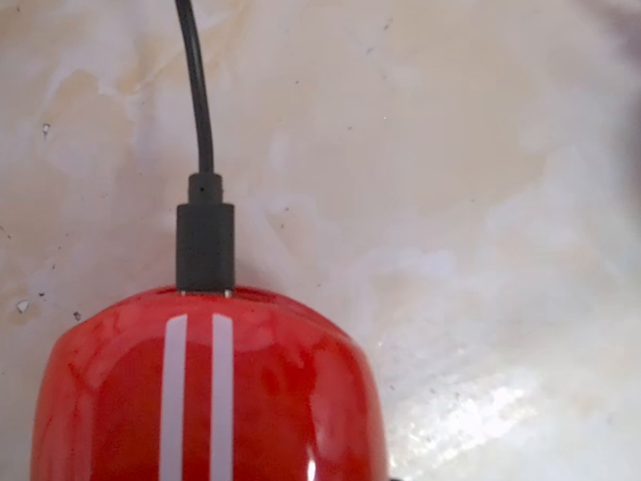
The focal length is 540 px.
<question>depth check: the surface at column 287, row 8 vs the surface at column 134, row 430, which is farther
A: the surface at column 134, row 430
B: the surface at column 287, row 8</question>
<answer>B</answer>
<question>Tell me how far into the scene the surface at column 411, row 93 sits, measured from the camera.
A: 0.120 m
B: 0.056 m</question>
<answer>A</answer>
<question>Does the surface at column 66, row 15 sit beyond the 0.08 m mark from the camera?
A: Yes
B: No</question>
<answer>A</answer>
